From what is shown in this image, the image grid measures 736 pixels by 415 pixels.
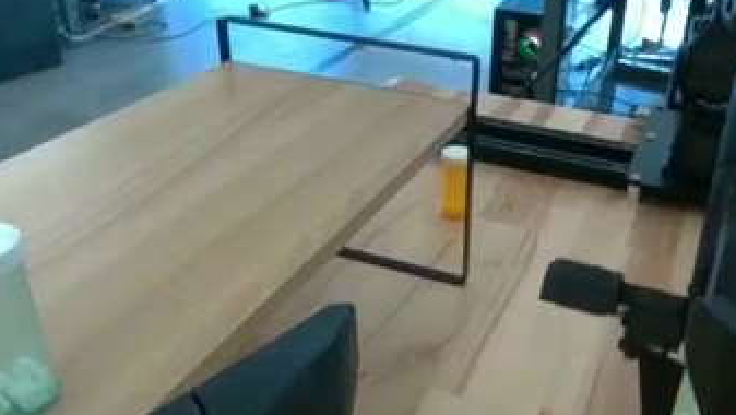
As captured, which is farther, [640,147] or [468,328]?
[640,147]

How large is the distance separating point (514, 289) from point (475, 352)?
82mm

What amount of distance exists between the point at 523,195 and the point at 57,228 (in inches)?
17.25

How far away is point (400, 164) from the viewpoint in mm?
403

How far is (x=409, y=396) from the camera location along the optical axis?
17.60 inches

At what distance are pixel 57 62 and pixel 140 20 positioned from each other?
66.7cm

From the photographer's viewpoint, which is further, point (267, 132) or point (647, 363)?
point (267, 132)

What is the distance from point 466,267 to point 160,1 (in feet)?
13.745

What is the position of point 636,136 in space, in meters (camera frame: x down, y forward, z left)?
(-0.080, 0.769, -0.304)

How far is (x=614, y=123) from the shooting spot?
812 millimetres

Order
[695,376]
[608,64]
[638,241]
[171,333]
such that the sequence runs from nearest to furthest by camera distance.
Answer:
[695,376] → [171,333] → [638,241] → [608,64]

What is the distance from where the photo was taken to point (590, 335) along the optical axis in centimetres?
49.1

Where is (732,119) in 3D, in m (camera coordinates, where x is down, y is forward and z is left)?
(-0.042, 0.312, -0.171)

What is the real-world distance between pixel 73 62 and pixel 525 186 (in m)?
3.322

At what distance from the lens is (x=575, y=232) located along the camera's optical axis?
24.21 inches

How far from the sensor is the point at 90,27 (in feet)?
12.627

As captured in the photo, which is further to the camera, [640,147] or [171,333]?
[640,147]

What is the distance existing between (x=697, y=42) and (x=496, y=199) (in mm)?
226

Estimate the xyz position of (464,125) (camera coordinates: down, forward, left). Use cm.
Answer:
(-5.5, 47.2, -6.6)

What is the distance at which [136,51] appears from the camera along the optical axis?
369.1 cm

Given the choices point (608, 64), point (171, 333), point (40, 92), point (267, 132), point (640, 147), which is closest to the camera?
point (171, 333)

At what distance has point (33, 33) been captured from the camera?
3.358 metres

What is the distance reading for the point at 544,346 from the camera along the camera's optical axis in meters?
0.484
